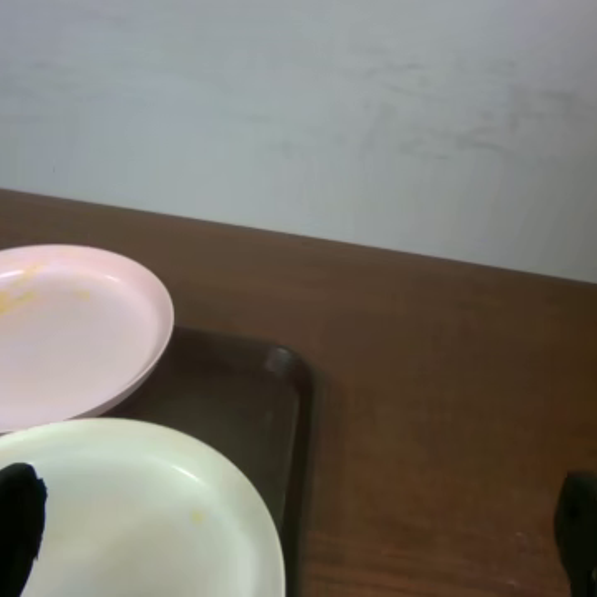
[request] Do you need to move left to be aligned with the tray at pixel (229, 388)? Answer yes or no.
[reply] Yes
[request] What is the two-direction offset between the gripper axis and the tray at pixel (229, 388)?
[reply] The gripper should go 4.8 centimetres to the left and 14.2 centimetres down.
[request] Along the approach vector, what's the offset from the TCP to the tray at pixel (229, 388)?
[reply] Roughly 24.2 centimetres ahead of the tips.
